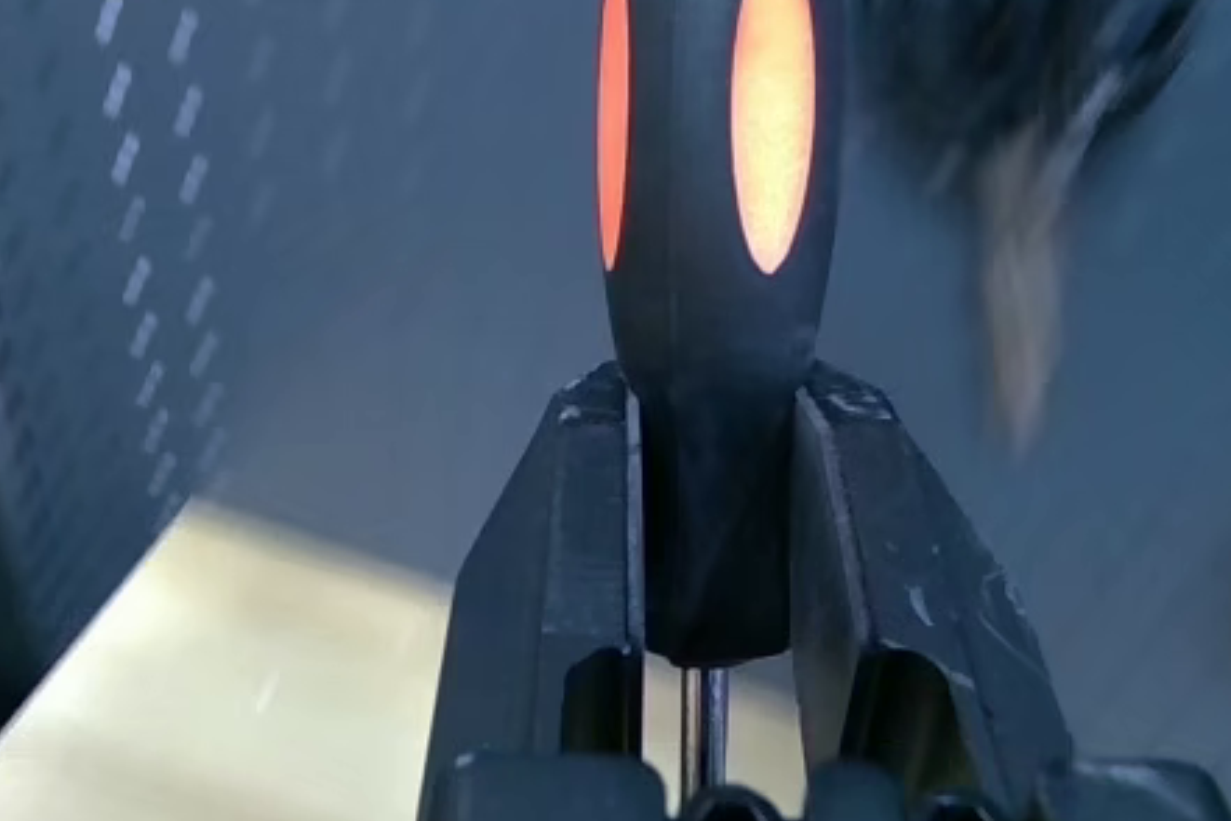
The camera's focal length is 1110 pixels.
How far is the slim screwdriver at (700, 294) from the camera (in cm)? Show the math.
True size ~ 2.2 cm
Edge pixels: (609, 294), (822, 294)
Size in pixels = 822 - 609 = 213 px
Depth = focal length * true size / size in pixels = 1110 * 2.2 / 213 = 11.5 cm
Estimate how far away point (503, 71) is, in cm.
29.9
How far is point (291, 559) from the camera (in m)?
0.434
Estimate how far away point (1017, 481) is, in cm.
33.4
